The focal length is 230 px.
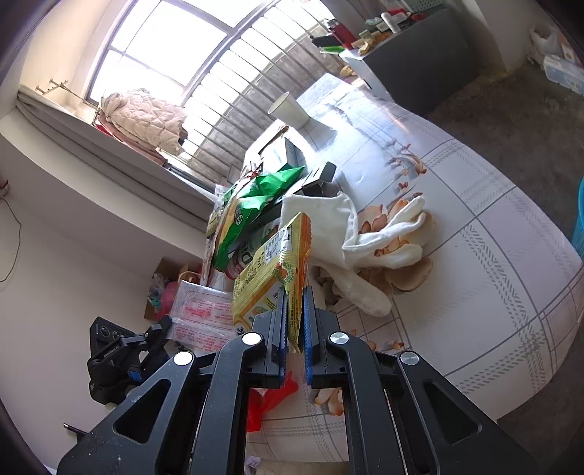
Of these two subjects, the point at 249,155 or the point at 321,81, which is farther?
the point at 249,155

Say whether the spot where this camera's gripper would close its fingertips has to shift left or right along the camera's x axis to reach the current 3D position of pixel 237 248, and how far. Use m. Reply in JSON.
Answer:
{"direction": "left", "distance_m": 0.085}

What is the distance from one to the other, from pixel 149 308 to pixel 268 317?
1.688m

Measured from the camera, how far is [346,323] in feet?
0.672

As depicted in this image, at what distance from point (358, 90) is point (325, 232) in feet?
1.263

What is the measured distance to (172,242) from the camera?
124.2 cm

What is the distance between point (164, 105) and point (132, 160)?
91.6cm

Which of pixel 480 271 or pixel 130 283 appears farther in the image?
pixel 130 283

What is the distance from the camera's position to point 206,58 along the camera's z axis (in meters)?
1.472

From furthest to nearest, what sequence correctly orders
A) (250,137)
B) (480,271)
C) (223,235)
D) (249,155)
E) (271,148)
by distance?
(250,137), (249,155), (271,148), (223,235), (480,271)

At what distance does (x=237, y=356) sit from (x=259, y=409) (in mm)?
230

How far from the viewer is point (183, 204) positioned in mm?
1353

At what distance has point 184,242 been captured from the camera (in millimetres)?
1314

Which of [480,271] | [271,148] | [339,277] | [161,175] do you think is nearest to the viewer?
[480,271]

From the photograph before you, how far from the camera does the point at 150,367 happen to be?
22.5 centimetres

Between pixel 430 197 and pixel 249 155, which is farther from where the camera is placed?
pixel 249 155

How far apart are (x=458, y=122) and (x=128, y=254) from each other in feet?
6.681

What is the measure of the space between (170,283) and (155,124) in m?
1.294

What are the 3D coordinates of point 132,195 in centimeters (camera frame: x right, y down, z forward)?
(-106.0, -28.9, 113.5)

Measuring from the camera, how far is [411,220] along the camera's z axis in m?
0.186

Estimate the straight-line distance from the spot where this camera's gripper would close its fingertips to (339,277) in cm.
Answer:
8.6

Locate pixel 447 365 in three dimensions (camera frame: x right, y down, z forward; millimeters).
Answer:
(110, 92, 119)

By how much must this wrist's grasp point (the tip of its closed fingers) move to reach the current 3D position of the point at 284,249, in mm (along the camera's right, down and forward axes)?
(-9, -31, 6)

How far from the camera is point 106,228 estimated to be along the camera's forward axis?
1030 mm

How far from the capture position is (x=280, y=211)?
282 millimetres

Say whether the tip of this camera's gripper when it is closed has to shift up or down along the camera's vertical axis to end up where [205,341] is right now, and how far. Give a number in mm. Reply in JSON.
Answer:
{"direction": "down", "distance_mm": 74}

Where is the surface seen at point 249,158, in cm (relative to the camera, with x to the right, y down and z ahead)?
(-20.3, -34.7, 89.3)
